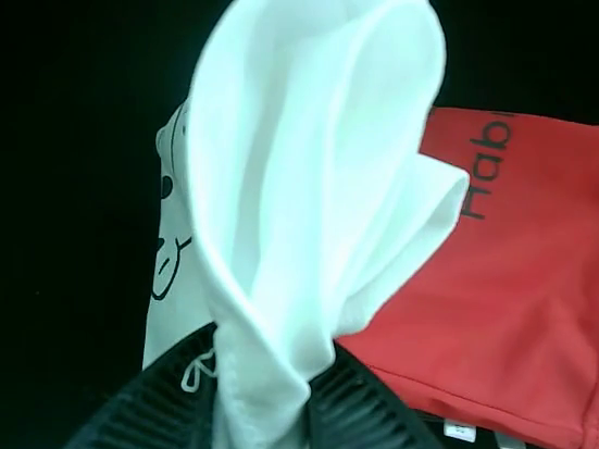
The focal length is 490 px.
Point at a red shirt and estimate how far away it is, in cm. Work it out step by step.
Pixel: (522, 282)
Endpoints: (469, 424), (568, 122)
Size in the image = sqrt((568 - 469)**2 + (424 - 122)**2) = 318 px
True size ~ 15.1 cm
Depth = focal length * true size / size in the image = 490 * 15.1 / 318 = 23.3 cm
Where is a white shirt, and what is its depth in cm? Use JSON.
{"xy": [306, 206], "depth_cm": 11.8}
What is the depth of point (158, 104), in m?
0.284
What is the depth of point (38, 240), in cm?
27.4
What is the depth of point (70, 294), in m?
0.271
